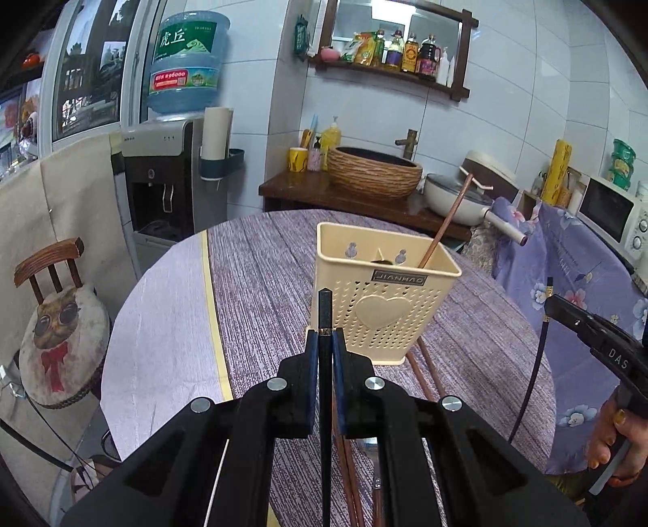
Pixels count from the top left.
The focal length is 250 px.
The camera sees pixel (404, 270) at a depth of 8.2in.
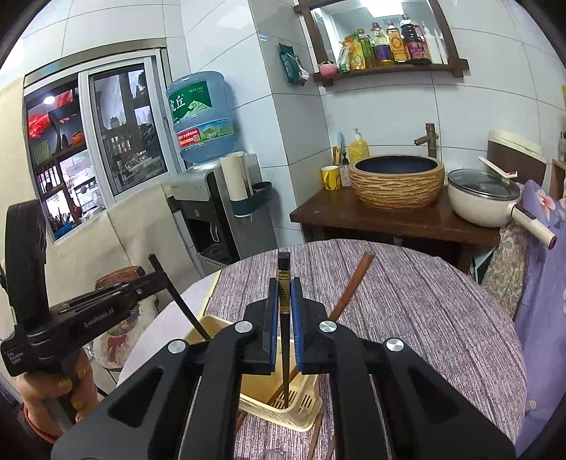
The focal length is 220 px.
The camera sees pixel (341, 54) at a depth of 28.8in.
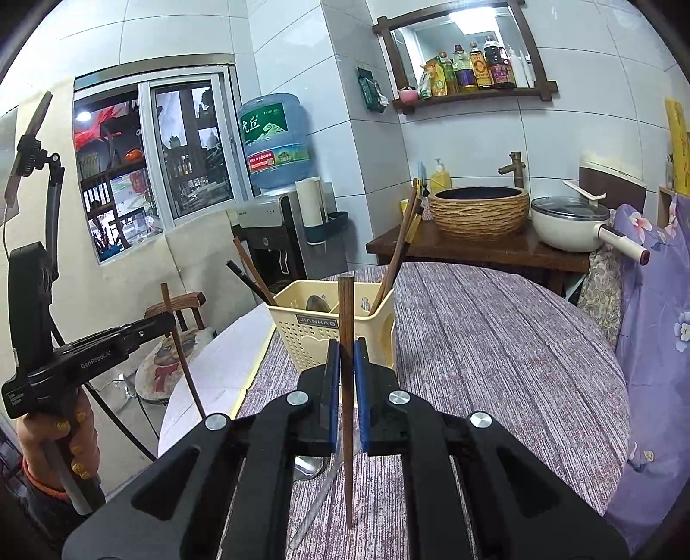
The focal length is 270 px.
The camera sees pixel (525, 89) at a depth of 25.1in.
